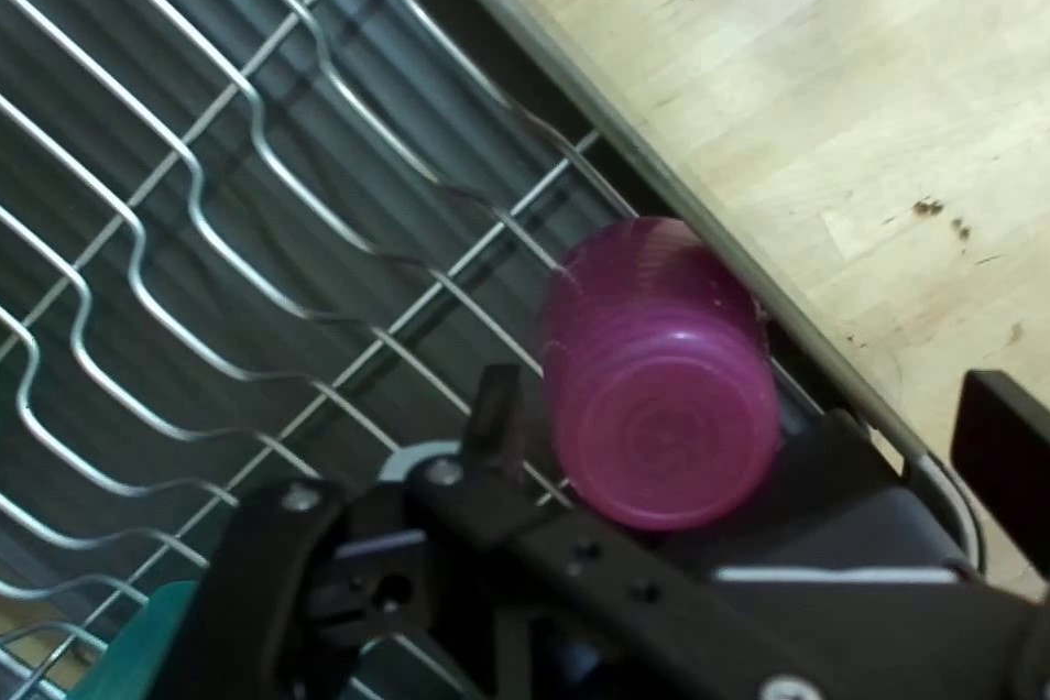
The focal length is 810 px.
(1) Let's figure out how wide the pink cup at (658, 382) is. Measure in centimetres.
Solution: 5.7 cm, roughly.
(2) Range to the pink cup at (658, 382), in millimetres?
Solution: Somewhere near 195 mm.
